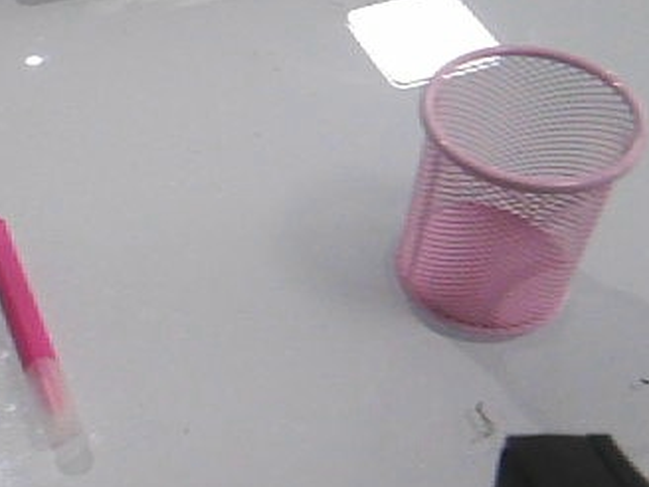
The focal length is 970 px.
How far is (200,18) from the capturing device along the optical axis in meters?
0.603

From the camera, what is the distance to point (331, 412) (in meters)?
0.417

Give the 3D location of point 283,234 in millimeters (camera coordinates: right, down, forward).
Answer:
(-20, -4, 485)

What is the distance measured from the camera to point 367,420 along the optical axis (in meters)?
0.415

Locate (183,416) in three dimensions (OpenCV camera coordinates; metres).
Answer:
(-0.060, 0.074, 0.409)

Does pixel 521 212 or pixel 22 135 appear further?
pixel 22 135

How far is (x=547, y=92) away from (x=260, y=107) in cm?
17.3

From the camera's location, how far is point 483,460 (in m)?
0.407

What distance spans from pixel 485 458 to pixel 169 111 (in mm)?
261

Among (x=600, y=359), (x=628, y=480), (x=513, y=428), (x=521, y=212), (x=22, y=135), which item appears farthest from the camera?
(x=22, y=135)

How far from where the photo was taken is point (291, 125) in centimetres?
54.1

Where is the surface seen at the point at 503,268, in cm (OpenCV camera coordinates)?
(7.4, 1.0, 41.7)

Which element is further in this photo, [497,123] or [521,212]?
[497,123]

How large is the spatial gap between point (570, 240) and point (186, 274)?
0.174 metres

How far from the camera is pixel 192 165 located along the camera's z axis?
0.514 metres

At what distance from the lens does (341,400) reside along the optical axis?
42.1cm

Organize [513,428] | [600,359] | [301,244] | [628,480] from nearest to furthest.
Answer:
[628,480] < [513,428] < [600,359] < [301,244]

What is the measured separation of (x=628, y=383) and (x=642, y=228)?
0.321ft

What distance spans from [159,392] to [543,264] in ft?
0.561

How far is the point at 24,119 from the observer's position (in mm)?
529

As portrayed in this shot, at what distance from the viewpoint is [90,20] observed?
0.594 metres

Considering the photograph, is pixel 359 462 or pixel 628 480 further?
pixel 359 462

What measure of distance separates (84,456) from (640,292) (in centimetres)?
26.8
